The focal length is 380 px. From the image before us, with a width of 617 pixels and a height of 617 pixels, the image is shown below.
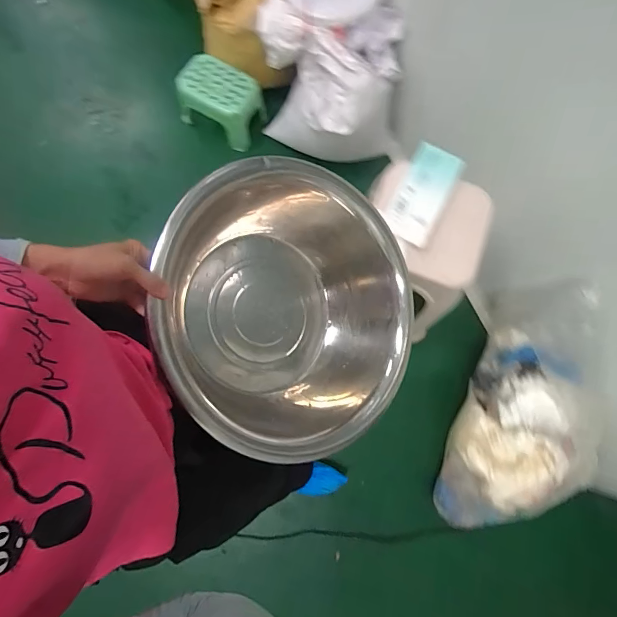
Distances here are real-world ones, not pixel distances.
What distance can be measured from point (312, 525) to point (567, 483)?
0.74m

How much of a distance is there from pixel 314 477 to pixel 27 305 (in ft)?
3.53

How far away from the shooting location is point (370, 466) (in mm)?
1271

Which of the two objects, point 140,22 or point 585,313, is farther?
point 140,22

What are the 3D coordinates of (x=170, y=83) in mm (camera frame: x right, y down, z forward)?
(-522, -850, 1443)

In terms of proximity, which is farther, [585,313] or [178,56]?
[178,56]

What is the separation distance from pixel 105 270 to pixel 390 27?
1.21 metres

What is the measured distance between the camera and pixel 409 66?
3.966 ft

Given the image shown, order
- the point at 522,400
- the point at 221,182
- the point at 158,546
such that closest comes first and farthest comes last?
1. the point at 158,546
2. the point at 221,182
3. the point at 522,400

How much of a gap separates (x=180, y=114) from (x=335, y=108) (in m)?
0.61

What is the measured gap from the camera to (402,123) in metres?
1.34

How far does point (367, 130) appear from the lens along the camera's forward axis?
139.8 centimetres

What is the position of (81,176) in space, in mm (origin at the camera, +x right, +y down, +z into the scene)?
(-829, -483, 1393)

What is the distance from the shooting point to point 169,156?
1410 mm

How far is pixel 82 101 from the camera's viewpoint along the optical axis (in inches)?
56.11

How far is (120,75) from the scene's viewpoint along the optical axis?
1481mm

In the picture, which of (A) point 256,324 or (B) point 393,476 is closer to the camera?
(A) point 256,324

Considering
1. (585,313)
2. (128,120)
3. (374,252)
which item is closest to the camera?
(374,252)

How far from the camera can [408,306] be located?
0.64m

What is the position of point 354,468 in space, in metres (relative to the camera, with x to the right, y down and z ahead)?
(0.152, 0.532, 1.269)

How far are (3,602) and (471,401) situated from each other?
116.4 cm

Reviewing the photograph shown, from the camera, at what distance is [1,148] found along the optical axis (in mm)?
1341

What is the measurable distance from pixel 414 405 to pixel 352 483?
353 mm
